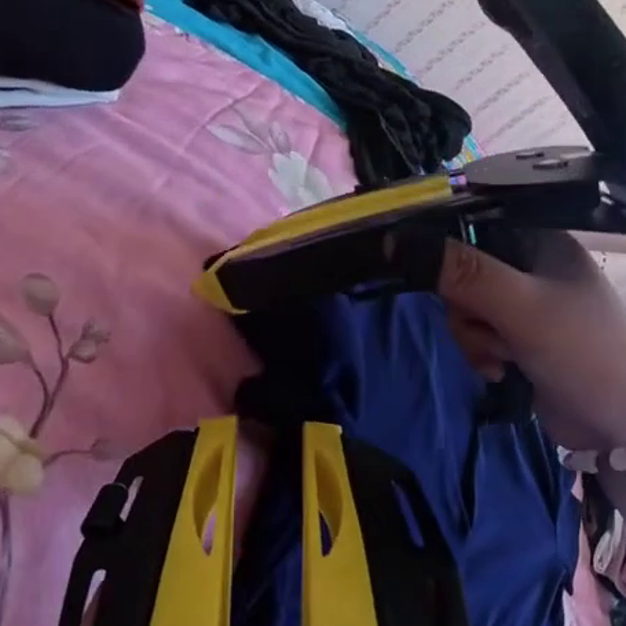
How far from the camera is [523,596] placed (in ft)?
0.977

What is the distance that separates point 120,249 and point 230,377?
0.319ft

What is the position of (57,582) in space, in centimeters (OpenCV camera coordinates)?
(-9.8, 9.7, 10.0)

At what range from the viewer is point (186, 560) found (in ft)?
0.206

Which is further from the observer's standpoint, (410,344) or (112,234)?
(410,344)

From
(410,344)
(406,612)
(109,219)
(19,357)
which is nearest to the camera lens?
(406,612)

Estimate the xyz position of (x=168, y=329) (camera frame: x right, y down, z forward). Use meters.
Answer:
(-0.077, 0.007, 0.199)

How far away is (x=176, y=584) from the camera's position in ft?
0.189

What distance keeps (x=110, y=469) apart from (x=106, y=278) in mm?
102

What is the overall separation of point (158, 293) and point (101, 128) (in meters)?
0.152

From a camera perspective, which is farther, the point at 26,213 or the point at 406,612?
the point at 26,213

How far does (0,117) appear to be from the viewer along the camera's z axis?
0.647 feet

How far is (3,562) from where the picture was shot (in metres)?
0.091

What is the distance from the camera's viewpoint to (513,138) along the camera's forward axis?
5.325 ft

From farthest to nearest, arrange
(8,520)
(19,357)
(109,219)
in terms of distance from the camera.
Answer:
1. (109,219)
2. (19,357)
3. (8,520)

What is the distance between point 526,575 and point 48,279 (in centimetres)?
49.3

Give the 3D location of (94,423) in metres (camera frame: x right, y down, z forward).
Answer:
(-0.096, 0.044, 0.147)

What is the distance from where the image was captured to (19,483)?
11.3cm

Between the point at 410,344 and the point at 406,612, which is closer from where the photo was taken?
the point at 406,612

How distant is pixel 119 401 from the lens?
0.160 meters

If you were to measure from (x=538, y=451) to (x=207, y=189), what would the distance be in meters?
0.479

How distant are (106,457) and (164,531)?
95mm

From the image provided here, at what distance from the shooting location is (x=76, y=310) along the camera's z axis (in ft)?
0.557
